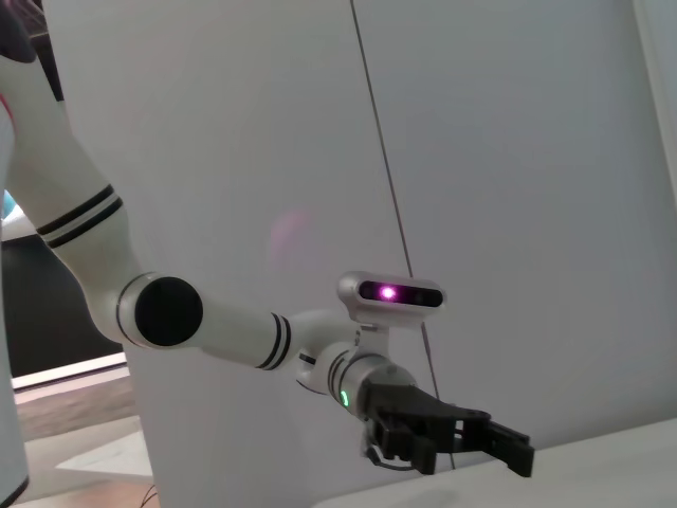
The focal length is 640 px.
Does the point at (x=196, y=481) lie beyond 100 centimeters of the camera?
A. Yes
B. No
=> B. No
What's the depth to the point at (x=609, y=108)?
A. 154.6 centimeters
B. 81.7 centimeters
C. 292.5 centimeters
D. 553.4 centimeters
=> B. 81.7 centimeters
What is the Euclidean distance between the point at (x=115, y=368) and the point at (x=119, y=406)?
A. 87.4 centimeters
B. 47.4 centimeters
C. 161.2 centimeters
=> B. 47.4 centimeters
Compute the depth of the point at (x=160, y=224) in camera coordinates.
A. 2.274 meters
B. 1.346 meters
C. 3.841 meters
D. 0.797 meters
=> D. 0.797 meters
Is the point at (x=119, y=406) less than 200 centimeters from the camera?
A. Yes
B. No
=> B. No
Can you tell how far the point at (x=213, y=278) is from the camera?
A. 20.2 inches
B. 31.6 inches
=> B. 31.6 inches
